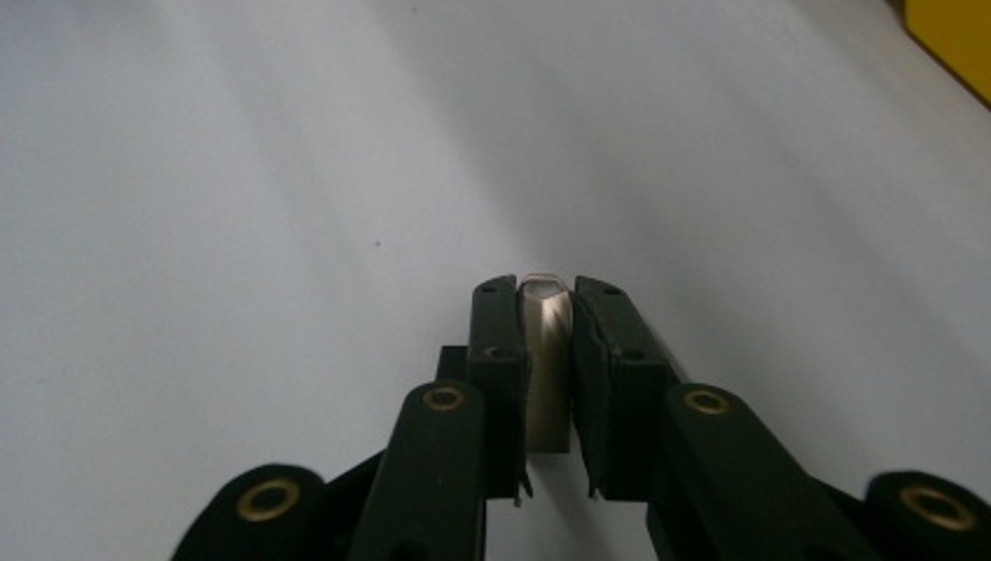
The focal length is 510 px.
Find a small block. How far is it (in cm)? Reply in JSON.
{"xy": [543, 351], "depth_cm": 9.0}
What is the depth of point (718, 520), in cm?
5.1
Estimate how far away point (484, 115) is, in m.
0.14
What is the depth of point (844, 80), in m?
0.14
